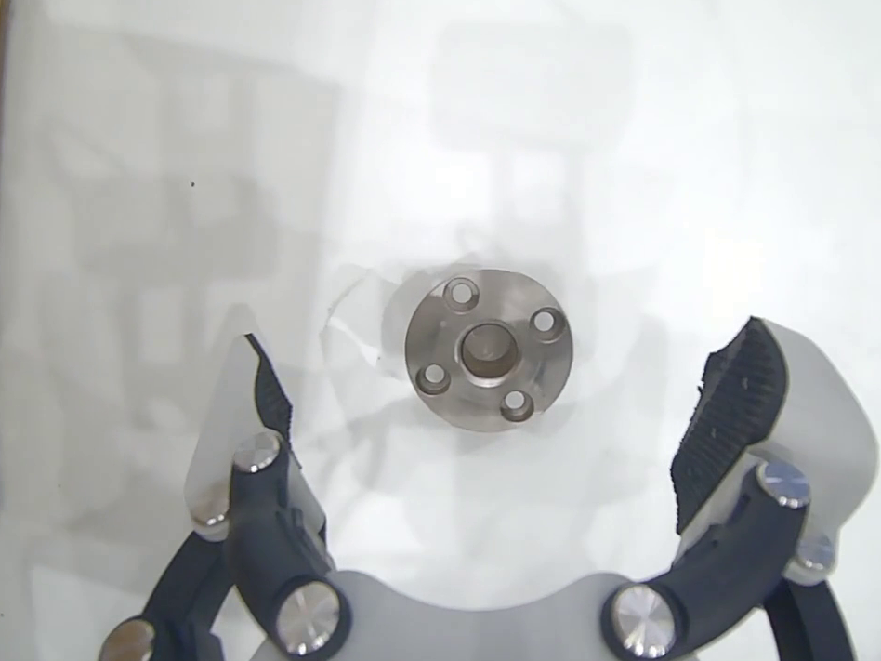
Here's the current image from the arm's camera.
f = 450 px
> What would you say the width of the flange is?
Maybe 2.2 inches.
